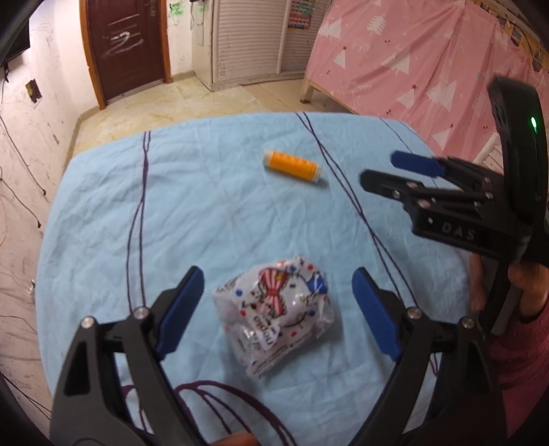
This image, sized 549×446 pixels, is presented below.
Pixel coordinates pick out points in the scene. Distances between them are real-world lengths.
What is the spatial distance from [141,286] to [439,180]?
395 millimetres

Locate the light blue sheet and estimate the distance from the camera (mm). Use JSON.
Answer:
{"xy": [192, 213], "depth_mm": 170}

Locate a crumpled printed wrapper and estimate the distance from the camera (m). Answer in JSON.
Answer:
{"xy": [275, 317], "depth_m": 0.112}

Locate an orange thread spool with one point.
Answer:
(292, 165)

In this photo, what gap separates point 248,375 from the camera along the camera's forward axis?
0.360ft

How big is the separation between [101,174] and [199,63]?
7.373ft

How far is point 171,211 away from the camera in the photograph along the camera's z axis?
0.168 metres

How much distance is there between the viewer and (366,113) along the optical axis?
1302 millimetres

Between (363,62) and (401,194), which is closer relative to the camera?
(401,194)

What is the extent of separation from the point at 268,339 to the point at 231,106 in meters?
1.862

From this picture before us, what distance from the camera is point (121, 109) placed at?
1.503 m

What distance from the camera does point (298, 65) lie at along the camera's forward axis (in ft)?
6.624

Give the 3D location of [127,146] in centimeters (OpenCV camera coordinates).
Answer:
(-18.6, -8.7, 20.3)

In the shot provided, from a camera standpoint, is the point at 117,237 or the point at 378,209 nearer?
the point at 117,237

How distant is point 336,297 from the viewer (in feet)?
0.485

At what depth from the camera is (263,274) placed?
12.5cm

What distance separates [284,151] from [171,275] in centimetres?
16.9

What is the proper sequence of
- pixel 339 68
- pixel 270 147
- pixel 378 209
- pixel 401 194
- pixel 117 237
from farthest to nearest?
pixel 339 68
pixel 270 147
pixel 378 209
pixel 117 237
pixel 401 194

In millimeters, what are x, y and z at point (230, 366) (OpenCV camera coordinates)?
(-31, 99, 112)

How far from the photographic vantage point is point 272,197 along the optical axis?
0.191 meters
